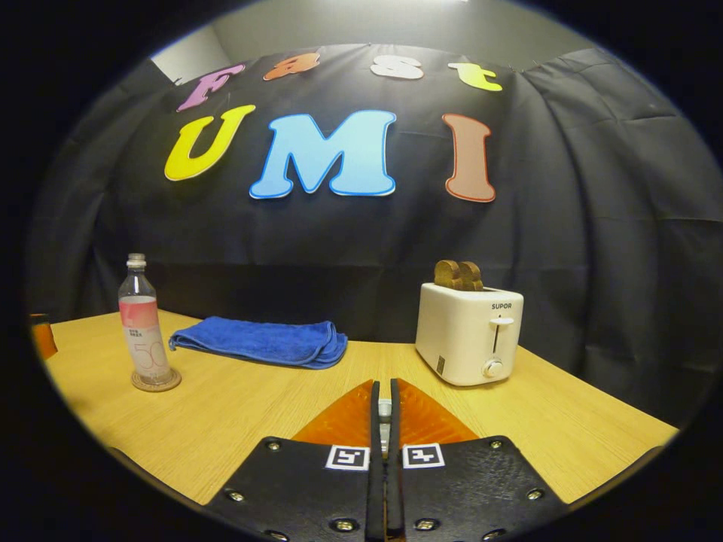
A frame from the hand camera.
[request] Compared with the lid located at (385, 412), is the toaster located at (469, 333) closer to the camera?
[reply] no
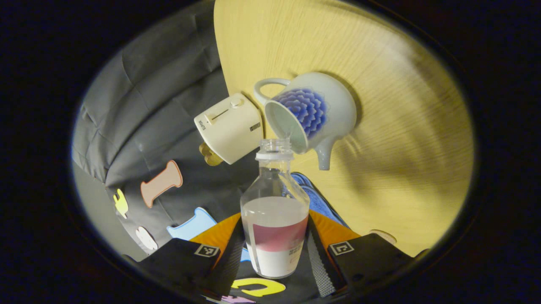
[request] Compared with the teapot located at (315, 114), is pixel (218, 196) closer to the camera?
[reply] no
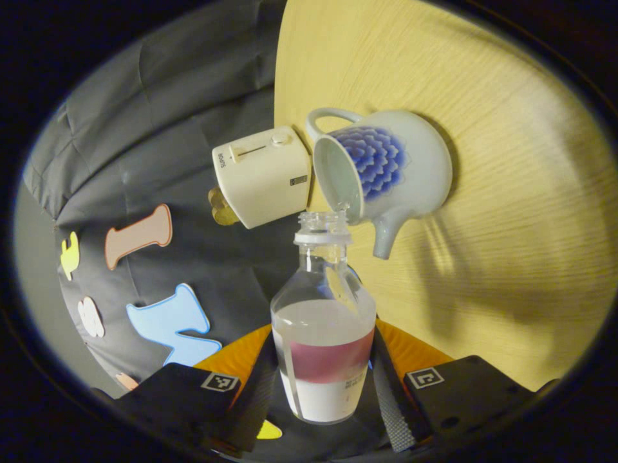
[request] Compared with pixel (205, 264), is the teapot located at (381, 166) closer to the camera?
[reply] yes
